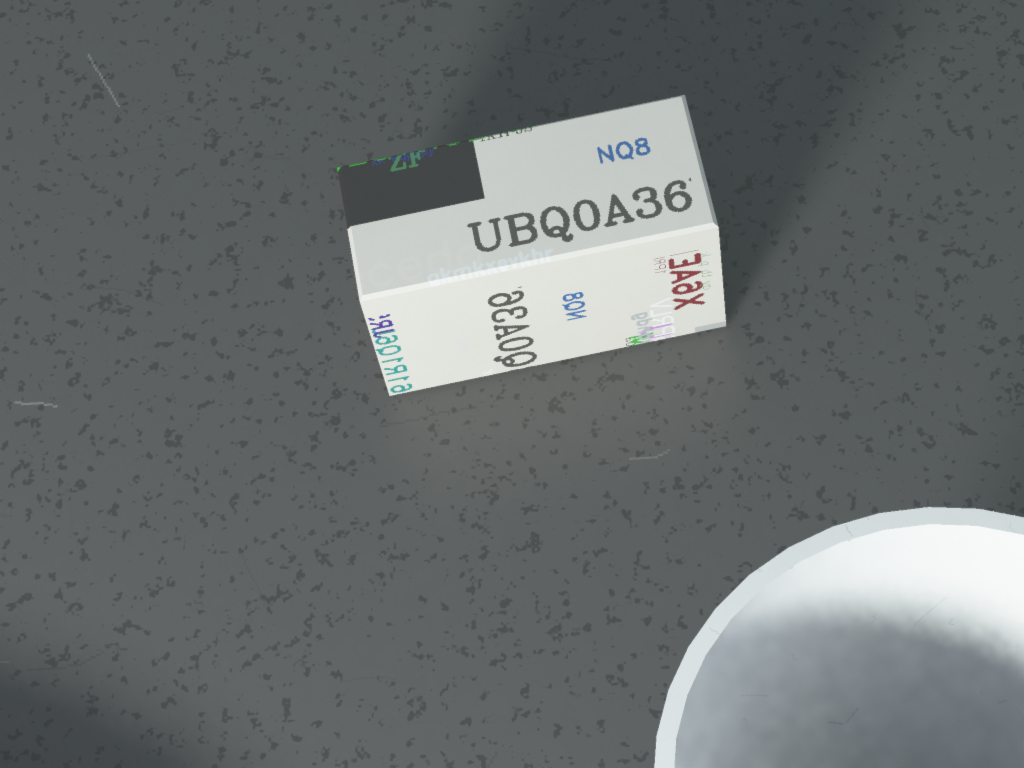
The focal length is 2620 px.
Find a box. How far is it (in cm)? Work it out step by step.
Location: (534, 245)
Opposite edges: (357, 283), (713, 208)
Apparent size = √((713 - 357)² + (283 - 208)²) = 364 px
Actual size ≈ 7.0 cm
Depth = focal length · actual size / apparent size = 2620 · 7.0 / 364 = 50.4 cm
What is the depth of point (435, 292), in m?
0.504
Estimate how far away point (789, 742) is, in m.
0.446
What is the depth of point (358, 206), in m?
0.512
